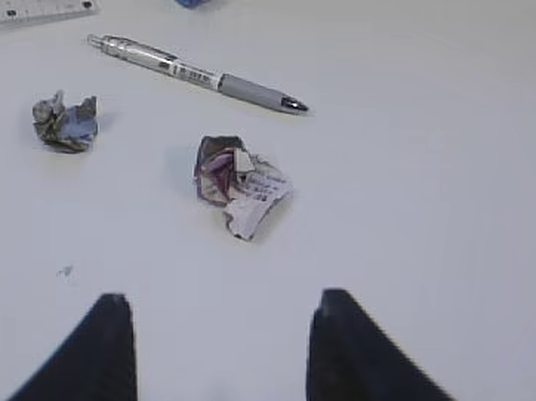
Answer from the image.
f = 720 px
- What distance along the pointing axis separates the jaws from the pen near (x=144, y=55), in mm?
- Around 343 millimetres forward.
- I need to know whether the small paper wad near (x=237, y=181) is less than 200 millimetres from the hand's fingertips. (Y/N)
- N.
- Determine the left-right offset of the pen near (x=144, y=55) from the fingertips. [mm]
- That's 40 millimetres to the left.
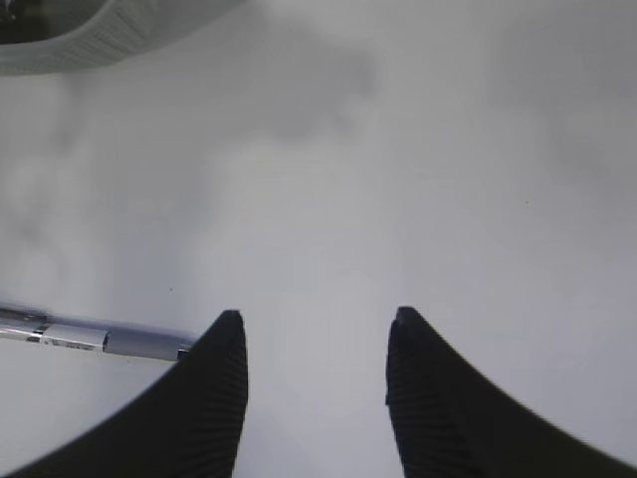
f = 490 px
- What distance along the pointing axis separates the jaws from the grey pen, in mm?
- Around 123 millimetres forward.
- Determine the left-right offset of the grey pen from the fingertips. [mm]
- That's 155 millimetres to the left.
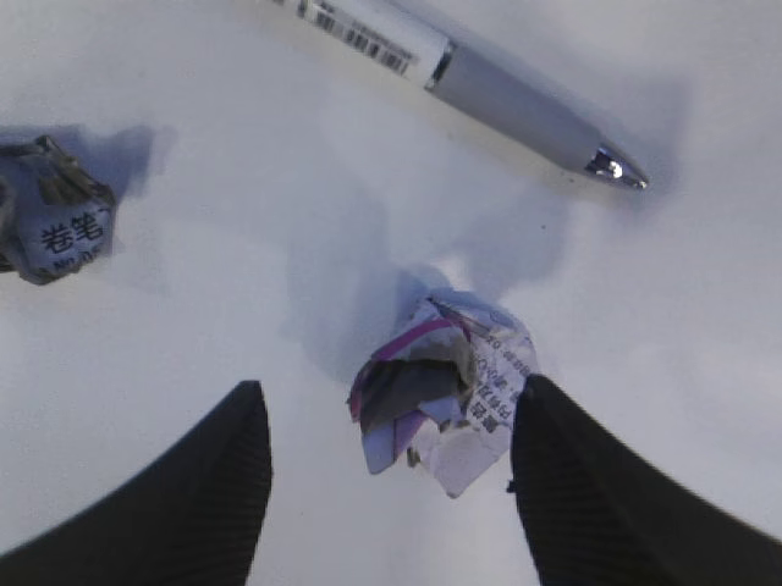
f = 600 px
- What distance along the pointing axis separates the jaws from the pen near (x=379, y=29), in mm?
- Around 35 millimetres forward.
